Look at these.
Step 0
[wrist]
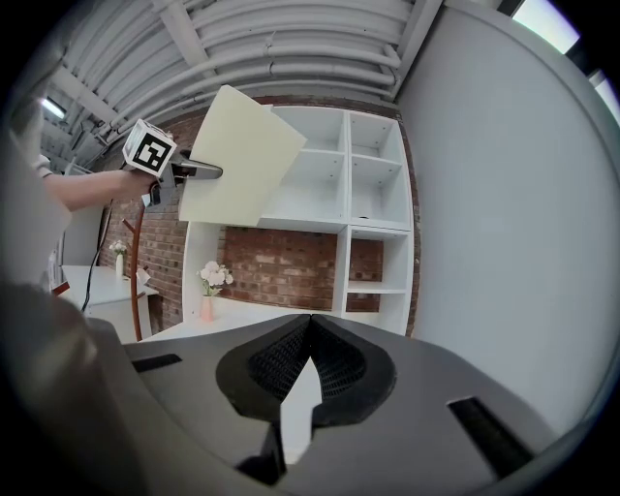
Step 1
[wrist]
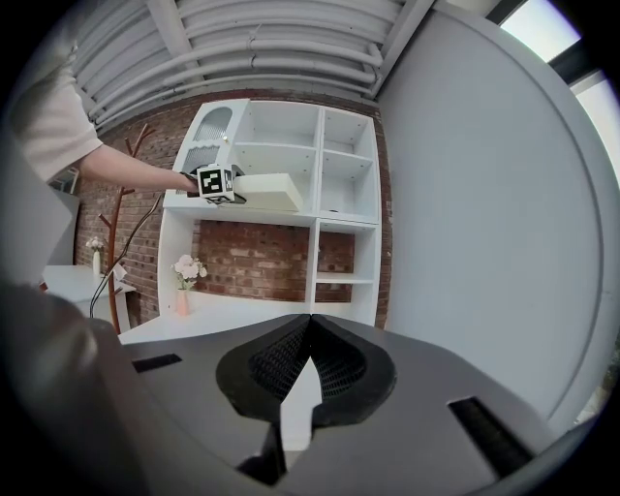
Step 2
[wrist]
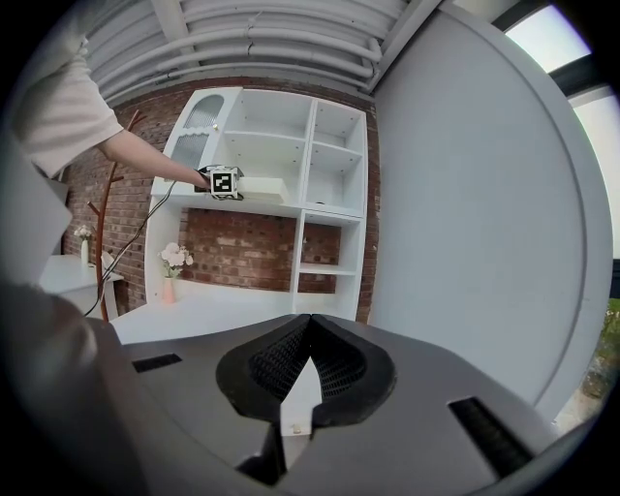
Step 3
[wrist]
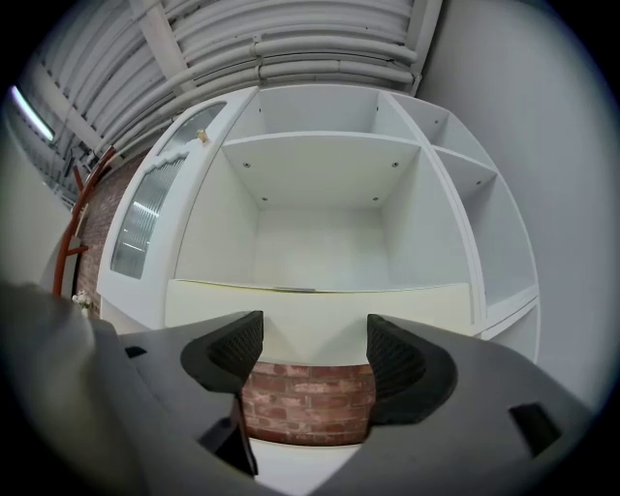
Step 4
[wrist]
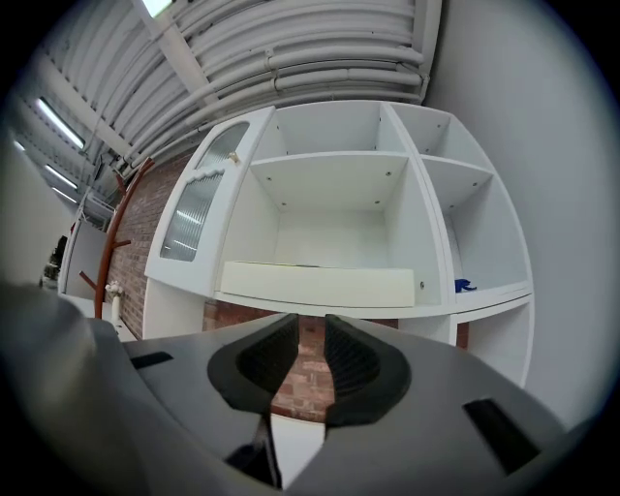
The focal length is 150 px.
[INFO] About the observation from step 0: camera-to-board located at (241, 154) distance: 11 inches.
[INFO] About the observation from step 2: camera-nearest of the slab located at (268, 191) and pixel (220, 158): The slab located at (268, 191).
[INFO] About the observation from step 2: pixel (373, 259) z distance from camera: 40 inches.
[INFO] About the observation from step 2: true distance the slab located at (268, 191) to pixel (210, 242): 24 inches.
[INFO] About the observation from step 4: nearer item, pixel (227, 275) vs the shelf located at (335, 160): Pixel (227, 275).
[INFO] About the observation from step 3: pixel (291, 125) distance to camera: 17 inches.
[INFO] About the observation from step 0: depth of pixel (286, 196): 32 inches.
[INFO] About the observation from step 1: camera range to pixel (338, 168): 29 inches.
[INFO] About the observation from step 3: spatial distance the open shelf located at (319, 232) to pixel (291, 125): 16 inches.
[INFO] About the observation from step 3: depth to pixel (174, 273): 6 inches.
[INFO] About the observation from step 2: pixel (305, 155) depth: 23 inches.
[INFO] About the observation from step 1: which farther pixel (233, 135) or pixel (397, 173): Pixel (397, 173).
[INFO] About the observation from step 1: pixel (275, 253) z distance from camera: 34 inches.
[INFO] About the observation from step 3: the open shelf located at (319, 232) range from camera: 16 inches.
